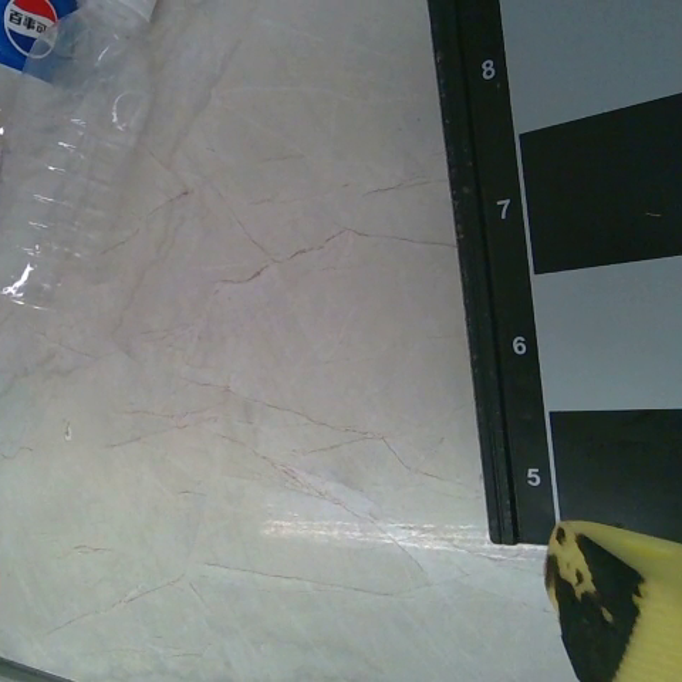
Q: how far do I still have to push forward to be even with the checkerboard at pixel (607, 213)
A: 7.9 cm.
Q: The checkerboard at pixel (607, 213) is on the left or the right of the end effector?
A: Right.
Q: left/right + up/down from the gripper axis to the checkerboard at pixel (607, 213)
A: Right 9.0 cm / up 3.8 cm.
